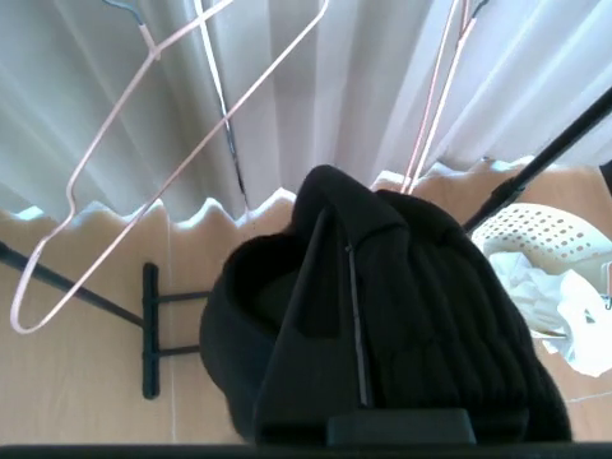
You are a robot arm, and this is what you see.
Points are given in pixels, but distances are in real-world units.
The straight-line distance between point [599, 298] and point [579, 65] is 0.60 m.
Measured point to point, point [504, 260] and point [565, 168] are 0.56 m apart.
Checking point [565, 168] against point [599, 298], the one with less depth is point [599, 298].
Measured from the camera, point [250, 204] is 1.41 m away.
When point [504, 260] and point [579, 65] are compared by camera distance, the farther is point [504, 260].
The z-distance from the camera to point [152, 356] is 1.25 m.
